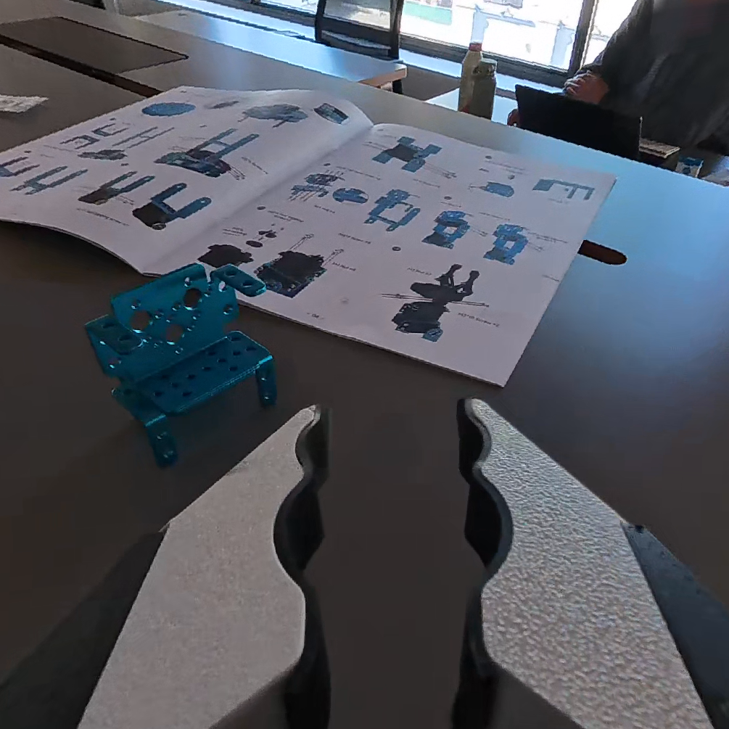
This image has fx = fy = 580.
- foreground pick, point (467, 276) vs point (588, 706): point (588, 706)
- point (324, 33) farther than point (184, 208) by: 2.506 meters
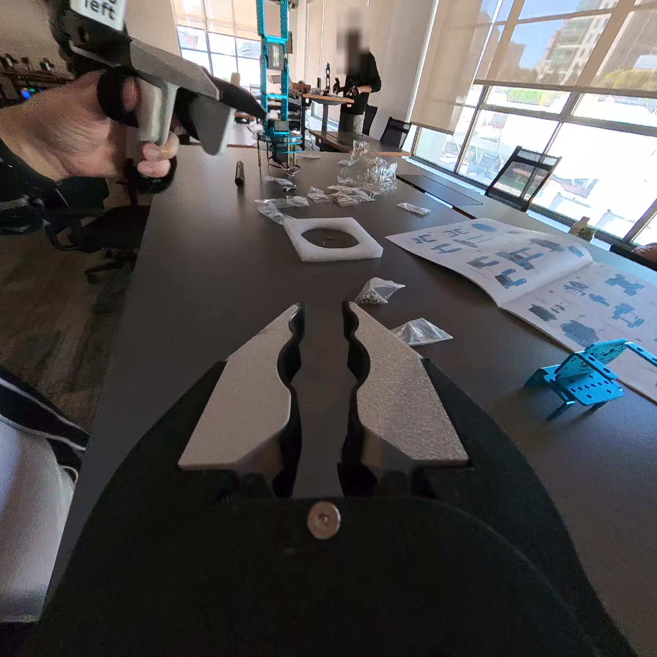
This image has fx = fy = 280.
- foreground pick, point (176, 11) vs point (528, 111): point (528, 111)
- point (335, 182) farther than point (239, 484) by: 0.597 meters
